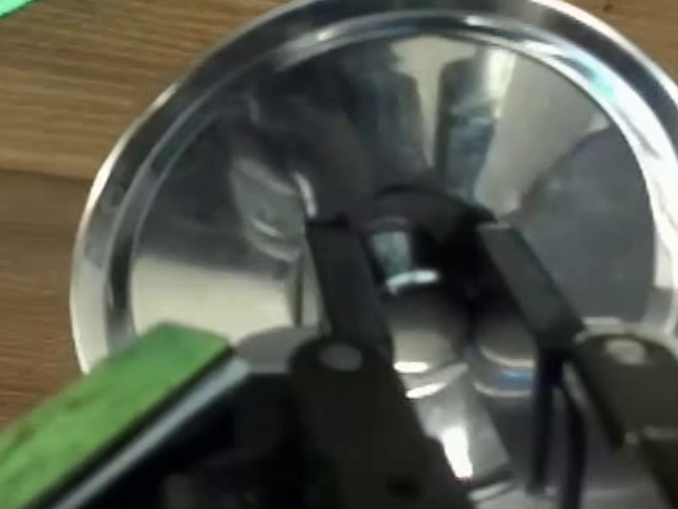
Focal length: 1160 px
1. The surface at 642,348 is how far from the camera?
13.6 centimetres
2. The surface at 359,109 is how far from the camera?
18.6 centimetres
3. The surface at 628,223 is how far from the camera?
20.3 centimetres
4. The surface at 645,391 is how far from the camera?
12.5 centimetres
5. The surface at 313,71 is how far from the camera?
18.3 centimetres
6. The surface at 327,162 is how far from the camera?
18.9 centimetres
